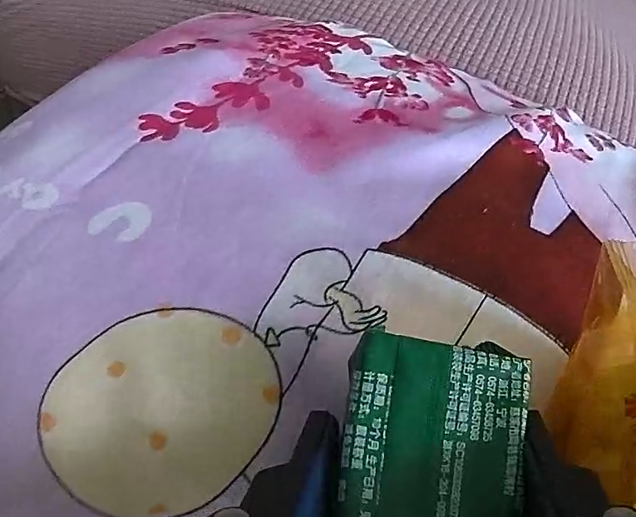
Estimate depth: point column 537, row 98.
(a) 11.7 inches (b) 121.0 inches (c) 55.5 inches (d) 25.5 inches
a
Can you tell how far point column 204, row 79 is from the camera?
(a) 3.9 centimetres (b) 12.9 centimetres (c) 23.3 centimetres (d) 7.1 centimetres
c
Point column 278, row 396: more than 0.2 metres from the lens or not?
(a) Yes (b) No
b
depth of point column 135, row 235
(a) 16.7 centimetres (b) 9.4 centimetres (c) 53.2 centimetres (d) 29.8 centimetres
a
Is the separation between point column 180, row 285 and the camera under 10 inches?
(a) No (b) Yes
b
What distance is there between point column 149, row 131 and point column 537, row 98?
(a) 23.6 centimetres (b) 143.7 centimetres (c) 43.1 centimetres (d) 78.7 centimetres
a
